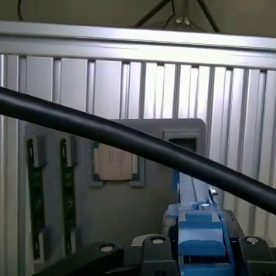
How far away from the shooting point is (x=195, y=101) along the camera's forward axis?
349 mm

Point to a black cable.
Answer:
(159, 149)

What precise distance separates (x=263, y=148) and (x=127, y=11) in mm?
1004

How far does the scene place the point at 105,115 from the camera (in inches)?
14.12

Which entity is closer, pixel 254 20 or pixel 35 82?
pixel 35 82

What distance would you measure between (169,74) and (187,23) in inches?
28.02

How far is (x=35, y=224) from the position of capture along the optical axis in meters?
0.350

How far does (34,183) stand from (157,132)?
0.477 feet

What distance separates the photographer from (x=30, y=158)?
1.110 feet

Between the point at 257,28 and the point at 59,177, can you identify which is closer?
the point at 59,177

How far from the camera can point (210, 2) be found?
3.885 feet

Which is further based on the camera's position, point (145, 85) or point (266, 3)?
point (266, 3)

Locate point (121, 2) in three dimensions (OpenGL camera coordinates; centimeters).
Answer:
(-6.1, 52.9, -119.7)

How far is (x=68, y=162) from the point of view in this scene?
1.099ft

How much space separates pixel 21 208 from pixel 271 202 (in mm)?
347

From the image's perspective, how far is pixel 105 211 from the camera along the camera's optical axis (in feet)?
1.182

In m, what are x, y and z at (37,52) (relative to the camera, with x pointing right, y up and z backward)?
(-0.113, 0.098, -0.361)

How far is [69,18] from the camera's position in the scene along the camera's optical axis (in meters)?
1.213
